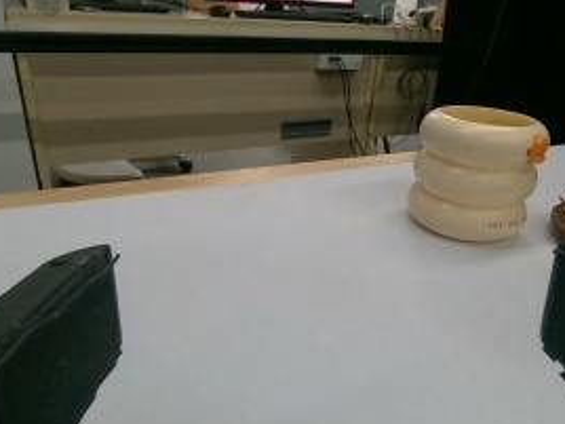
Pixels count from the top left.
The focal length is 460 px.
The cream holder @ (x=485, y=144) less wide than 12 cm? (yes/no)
Yes
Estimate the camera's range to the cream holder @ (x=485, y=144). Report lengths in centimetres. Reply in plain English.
The range from the camera to the cream holder @ (x=485, y=144) is 34.6 cm.
